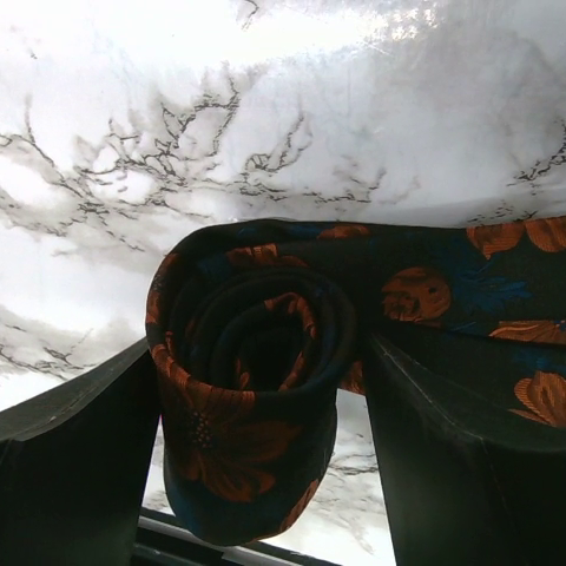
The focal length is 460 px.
For alignment with the coil near x=249, y=355, what lateral step should the arm take?
4 mm to the left.

